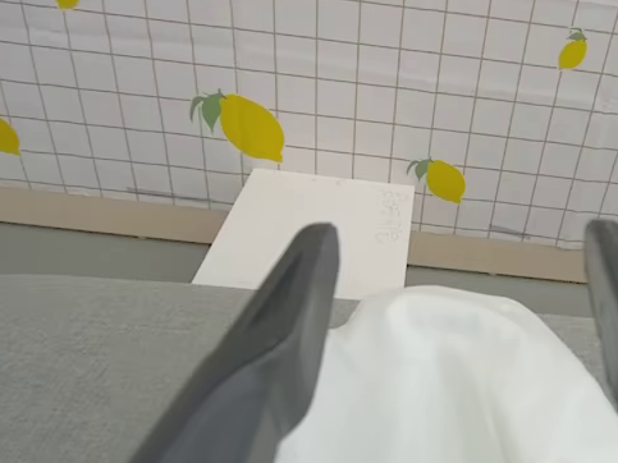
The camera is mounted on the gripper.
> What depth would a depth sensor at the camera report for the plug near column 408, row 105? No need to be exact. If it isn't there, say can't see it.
can't see it
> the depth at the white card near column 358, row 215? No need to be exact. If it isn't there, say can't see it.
~0.78 m
